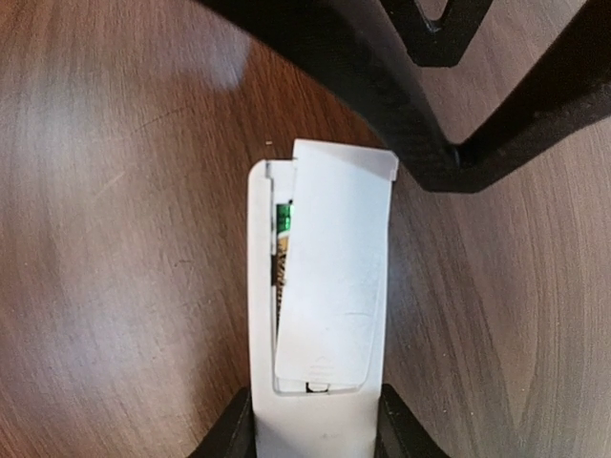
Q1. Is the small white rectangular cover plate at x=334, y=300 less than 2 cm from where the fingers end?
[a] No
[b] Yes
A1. a

